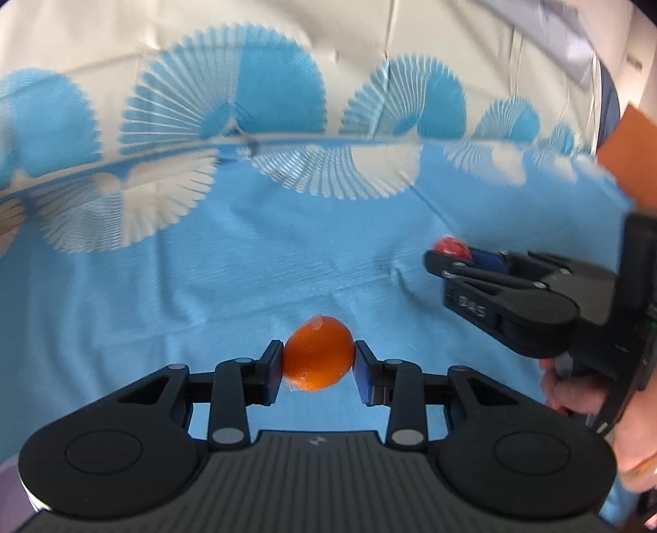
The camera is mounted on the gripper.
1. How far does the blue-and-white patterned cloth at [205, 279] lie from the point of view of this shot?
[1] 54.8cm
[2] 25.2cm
[2]
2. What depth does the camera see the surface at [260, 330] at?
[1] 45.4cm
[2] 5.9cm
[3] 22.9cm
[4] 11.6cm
[3]
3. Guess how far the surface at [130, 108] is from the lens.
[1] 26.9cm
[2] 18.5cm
[1]
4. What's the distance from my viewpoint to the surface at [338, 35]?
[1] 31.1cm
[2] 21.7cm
[1]
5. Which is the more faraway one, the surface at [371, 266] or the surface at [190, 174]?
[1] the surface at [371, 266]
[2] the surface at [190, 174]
[2]
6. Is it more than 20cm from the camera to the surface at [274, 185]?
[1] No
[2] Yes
[2]
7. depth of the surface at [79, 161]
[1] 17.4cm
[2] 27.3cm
[2]
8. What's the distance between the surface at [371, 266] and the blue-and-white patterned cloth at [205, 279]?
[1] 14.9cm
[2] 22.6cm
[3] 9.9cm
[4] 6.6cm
[1]
